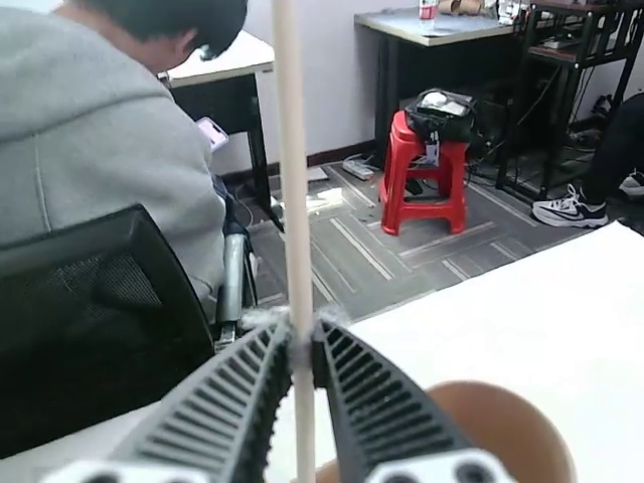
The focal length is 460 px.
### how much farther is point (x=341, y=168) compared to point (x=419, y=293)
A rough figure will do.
My estimate is 3 ft.

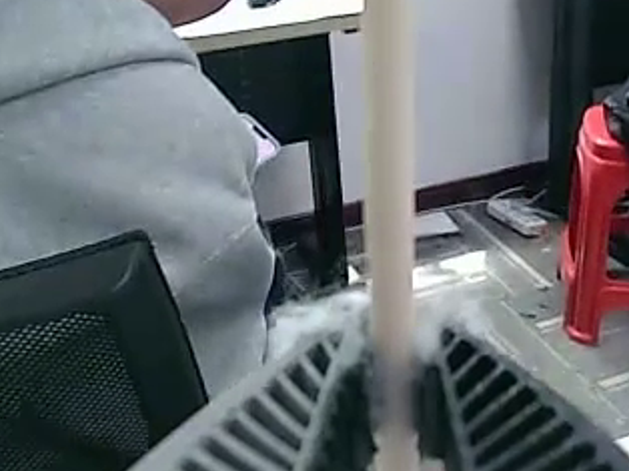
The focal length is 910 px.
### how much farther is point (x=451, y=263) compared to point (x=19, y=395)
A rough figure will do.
My estimate is 6 ft.

